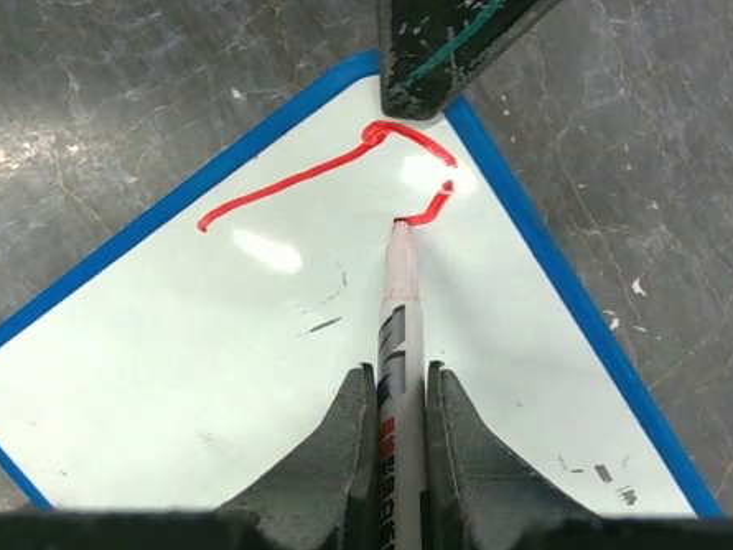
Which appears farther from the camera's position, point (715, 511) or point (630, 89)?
point (630, 89)

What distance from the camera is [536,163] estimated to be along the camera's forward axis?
0.360 metres

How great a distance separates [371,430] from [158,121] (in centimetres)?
23.5

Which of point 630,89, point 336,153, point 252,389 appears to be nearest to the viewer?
point 336,153

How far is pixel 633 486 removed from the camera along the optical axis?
191 millimetres

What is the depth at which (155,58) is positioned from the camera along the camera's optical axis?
1.012 feet

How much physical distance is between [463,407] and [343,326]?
8.8cm

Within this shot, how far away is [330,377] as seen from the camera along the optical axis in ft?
0.685

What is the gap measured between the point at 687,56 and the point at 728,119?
44 millimetres

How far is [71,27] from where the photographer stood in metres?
0.300

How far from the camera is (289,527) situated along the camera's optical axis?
0.069 meters

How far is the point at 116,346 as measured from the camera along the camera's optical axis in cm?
22.9

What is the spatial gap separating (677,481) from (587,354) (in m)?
0.046

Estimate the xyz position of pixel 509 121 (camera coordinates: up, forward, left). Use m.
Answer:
(0.077, 0.356, -0.072)

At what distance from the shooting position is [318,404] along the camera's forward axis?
8.41 inches

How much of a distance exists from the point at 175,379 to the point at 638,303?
0.837 ft

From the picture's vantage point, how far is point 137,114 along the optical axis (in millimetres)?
305

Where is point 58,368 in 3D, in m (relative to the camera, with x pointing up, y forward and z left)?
(-0.031, 0.240, 0.101)

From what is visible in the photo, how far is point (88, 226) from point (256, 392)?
0.125 meters

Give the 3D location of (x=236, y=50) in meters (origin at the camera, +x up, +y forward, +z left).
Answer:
(0.098, 0.319, 0.056)

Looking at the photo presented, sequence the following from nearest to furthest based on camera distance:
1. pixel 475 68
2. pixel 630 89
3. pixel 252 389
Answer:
pixel 475 68
pixel 252 389
pixel 630 89

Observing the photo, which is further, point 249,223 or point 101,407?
point 101,407

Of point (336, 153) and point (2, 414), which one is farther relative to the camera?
point (2, 414)
